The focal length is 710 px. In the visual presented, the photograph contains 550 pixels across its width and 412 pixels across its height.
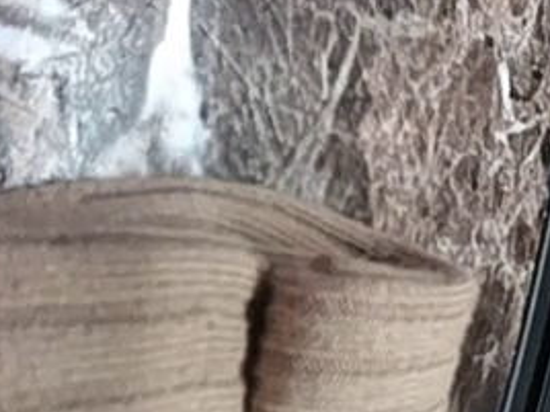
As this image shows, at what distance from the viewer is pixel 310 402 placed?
0.07 meters

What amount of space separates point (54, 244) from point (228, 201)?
1.11 inches

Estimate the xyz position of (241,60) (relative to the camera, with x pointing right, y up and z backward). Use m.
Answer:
(-0.004, 0.019, -0.089)

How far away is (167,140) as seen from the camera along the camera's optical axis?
0.08 m

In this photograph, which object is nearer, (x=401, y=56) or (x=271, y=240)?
(x=271, y=240)

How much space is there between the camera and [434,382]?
0.08 metres

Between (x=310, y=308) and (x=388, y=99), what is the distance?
0.05m

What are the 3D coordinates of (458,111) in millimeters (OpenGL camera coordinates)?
(32, 17, -121)

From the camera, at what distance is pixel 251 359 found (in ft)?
0.24

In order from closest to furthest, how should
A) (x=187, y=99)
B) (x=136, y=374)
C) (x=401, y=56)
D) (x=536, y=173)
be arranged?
(x=136, y=374), (x=187, y=99), (x=401, y=56), (x=536, y=173)

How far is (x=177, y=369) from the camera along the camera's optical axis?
65mm

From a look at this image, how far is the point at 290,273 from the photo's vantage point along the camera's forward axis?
0.07 meters

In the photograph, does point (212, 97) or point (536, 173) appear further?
point (536, 173)

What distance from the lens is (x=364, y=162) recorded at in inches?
4.16

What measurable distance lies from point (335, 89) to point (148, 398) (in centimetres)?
5.5

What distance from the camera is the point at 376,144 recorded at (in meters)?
0.11

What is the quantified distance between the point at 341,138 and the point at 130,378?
53mm

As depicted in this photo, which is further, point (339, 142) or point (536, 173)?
point (536, 173)

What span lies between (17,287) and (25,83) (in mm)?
27

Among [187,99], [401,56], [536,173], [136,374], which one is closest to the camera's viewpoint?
[136,374]

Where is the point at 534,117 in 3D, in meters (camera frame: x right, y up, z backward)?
(0.053, 0.019, -0.139)

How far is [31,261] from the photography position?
0.06 metres
